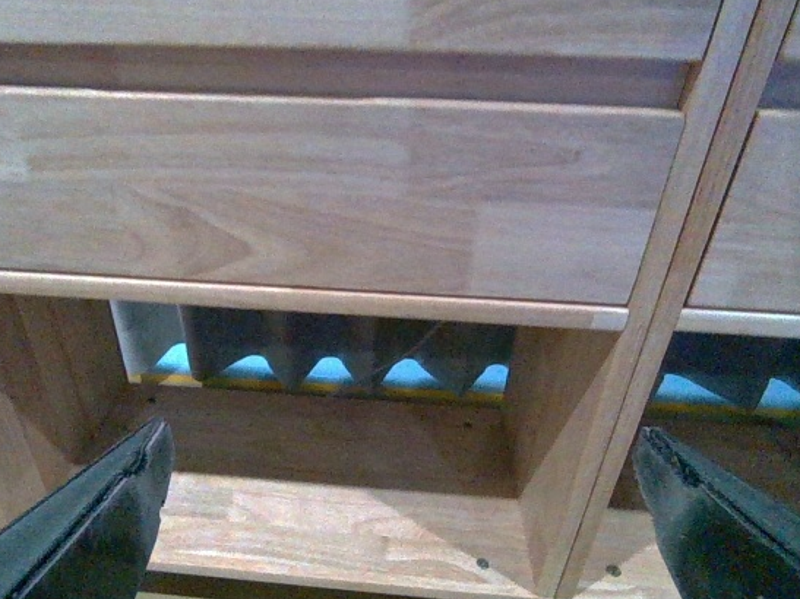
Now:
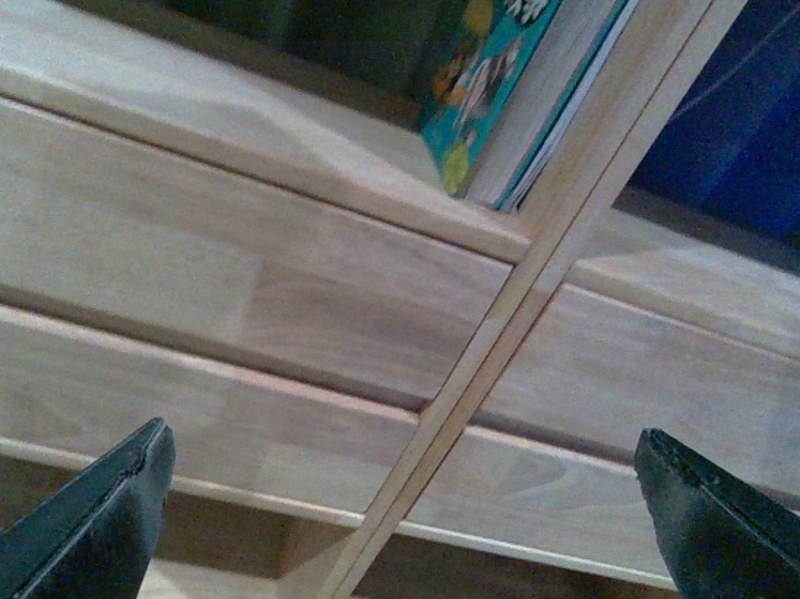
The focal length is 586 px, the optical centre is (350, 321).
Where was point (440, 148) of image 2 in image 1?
hidden
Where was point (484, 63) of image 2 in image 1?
hidden
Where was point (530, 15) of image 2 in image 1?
out of view
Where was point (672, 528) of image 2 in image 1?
on the gripper
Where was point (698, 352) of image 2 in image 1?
out of view
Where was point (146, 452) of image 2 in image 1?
on the gripper
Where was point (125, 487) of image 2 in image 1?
on the gripper
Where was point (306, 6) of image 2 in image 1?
hidden
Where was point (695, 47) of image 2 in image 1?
out of view
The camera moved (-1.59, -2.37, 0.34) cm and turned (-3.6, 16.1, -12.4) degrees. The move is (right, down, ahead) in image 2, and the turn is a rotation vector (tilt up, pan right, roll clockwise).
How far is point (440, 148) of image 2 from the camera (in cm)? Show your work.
In image 1: hidden, so can't triangulate
Depth ≈ 46.0 cm
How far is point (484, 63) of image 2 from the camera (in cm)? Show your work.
In image 1: hidden, so can't triangulate
Depth ≈ 41.5 cm
